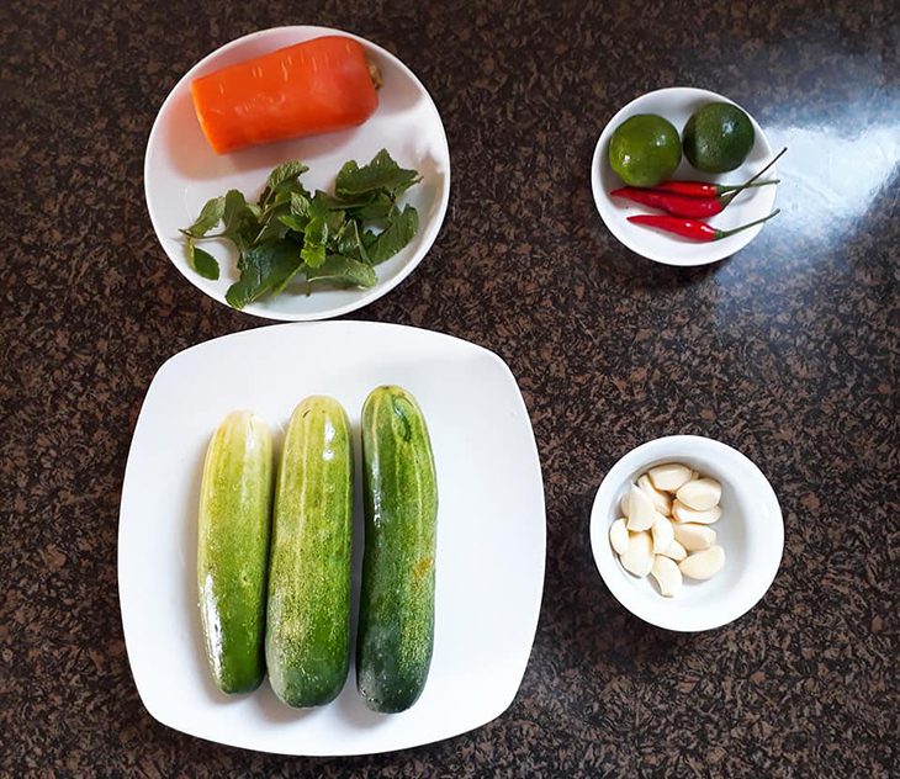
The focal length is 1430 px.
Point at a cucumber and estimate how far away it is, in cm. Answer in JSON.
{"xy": [396, 552], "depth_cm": 79.3}
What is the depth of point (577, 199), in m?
0.865
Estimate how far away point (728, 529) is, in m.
0.829
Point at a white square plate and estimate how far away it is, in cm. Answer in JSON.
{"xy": [466, 529], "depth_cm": 83.1}
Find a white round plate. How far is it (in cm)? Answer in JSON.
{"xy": [324, 157], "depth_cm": 85.5}
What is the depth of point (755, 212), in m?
0.854
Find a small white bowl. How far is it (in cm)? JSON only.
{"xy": [734, 536], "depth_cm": 82.6}
